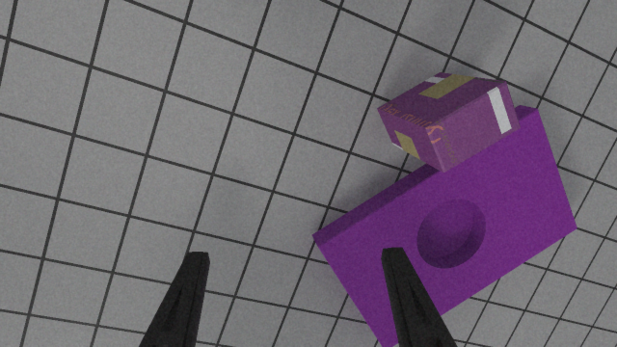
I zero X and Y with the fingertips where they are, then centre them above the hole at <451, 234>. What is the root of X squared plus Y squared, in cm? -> 9.9 cm
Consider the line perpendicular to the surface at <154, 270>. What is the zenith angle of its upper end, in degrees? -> 0 degrees
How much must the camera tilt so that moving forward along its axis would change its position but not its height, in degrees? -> 69 degrees
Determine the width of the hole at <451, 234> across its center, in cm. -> 3.9 cm
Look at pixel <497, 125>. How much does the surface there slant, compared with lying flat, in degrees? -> 0 degrees
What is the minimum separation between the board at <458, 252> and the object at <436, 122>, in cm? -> 1.8 cm
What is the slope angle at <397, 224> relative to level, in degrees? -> 0 degrees
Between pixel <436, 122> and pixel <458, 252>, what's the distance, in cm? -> 10.5 cm
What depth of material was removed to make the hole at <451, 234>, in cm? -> 1.1 cm
